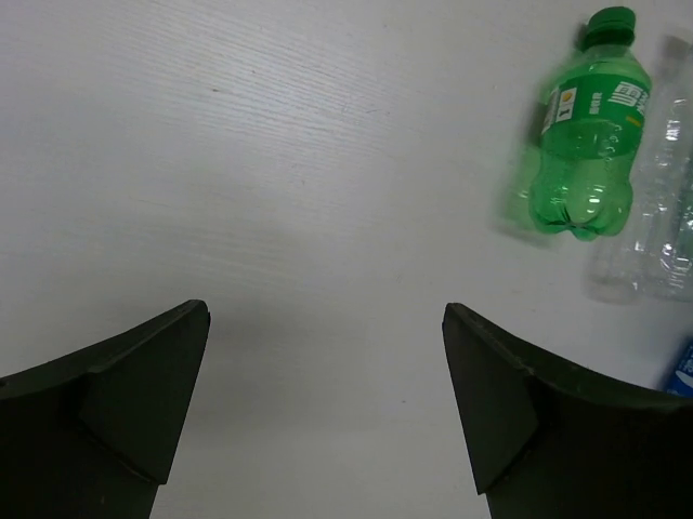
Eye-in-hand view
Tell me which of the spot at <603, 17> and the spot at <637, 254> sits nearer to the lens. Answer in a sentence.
Of the spot at <603, 17> and the spot at <637, 254>, the camera is closer to the spot at <603, 17>.
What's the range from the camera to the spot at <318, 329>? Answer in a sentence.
The distance from the camera to the spot at <318, 329> comes out to 29.4 cm.
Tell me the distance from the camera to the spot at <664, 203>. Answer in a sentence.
The distance from the camera to the spot at <664, 203> is 36.2 cm.
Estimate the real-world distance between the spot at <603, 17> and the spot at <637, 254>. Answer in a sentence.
Measured in 3D, the distance from the spot at <603, 17> to the spot at <637, 254> is 19.3 cm.
